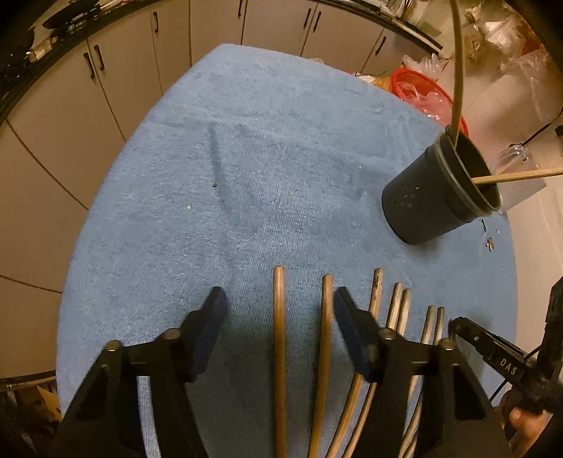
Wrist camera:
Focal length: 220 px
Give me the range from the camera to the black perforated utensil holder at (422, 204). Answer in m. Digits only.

0.149

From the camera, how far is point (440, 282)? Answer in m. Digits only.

0.186

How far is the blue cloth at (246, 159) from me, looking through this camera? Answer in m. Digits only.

0.182

